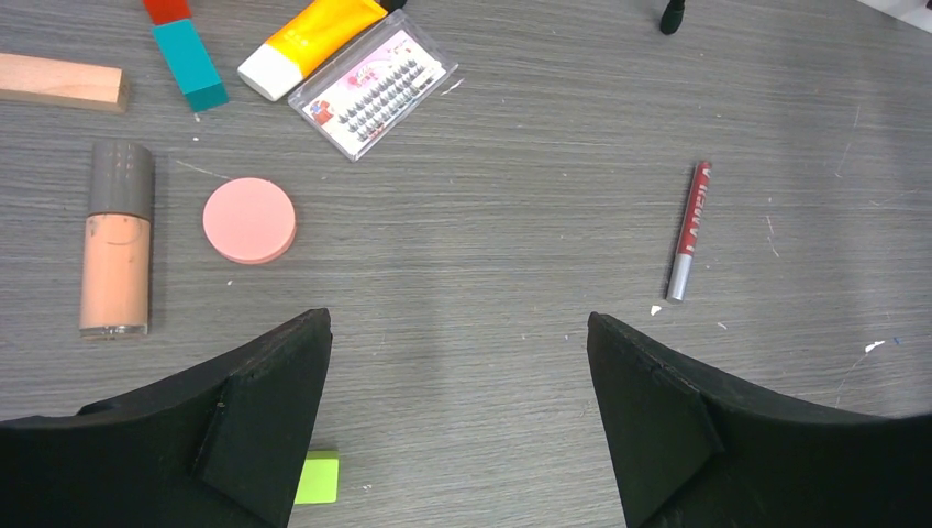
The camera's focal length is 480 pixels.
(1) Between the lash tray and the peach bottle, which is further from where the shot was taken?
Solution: The lash tray.
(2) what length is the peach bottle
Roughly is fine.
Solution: Approximately 12 cm.
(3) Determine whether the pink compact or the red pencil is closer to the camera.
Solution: The pink compact.
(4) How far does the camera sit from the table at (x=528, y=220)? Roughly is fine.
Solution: Approximately 37 cm.
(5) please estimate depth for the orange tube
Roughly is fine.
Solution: Approximately 33 cm.
